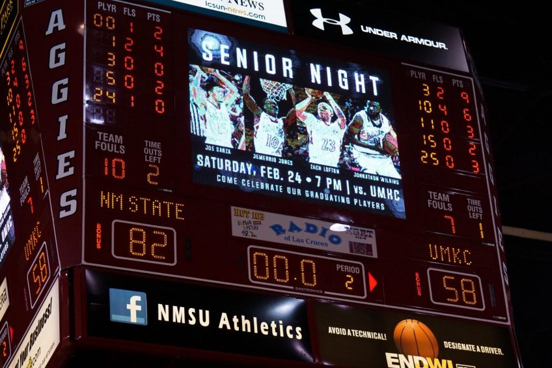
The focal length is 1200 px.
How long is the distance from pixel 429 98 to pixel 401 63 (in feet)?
1.19

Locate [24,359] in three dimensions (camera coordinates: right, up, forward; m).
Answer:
(-1.59, -1.11, 7.59)

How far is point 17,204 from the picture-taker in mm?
8131

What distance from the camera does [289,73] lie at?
28.3ft

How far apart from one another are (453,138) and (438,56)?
34.0 inches

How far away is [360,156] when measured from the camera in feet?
27.7

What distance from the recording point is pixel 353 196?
8.28 metres

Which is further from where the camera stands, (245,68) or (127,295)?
(245,68)

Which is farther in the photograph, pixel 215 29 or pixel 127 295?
pixel 215 29

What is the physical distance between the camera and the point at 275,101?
27.4 ft

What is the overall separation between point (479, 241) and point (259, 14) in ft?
7.66

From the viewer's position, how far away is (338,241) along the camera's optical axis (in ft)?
26.5

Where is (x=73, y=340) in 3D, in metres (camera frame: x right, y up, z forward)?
(-1.15, -0.88, 6.79)

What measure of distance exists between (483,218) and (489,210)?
0.09 meters

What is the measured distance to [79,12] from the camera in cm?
809

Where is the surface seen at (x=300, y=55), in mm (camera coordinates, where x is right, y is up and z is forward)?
(179, 941, 8806)

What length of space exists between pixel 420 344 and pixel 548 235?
619 cm

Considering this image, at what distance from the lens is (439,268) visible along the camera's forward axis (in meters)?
8.31

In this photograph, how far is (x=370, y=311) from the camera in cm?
796

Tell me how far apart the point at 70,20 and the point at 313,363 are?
2811mm
